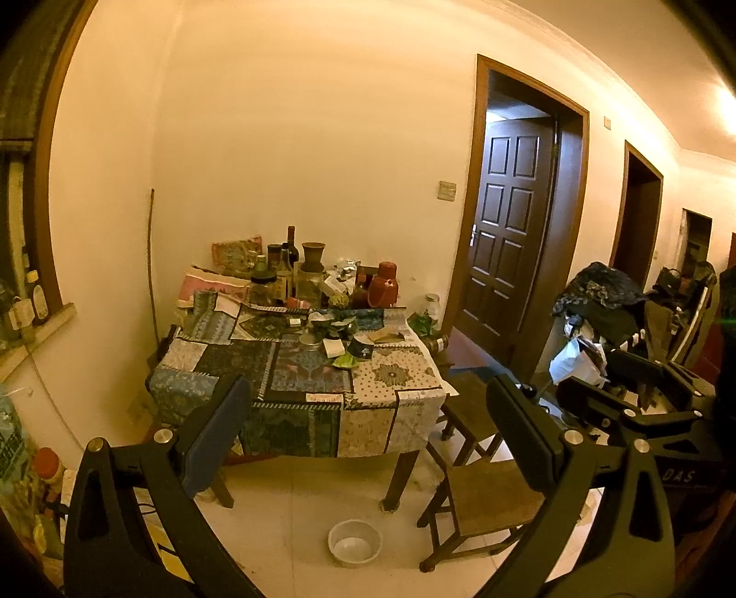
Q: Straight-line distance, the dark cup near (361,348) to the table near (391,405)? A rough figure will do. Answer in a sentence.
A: I'd say 7 in.
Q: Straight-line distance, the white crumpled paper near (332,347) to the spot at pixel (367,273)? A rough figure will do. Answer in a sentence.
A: I'd say 14 in.
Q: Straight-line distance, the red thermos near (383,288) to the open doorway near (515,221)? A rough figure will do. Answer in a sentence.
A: I'd say 59 in.
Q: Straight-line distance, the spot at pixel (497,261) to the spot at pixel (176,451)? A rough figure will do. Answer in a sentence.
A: I'd say 92 in.
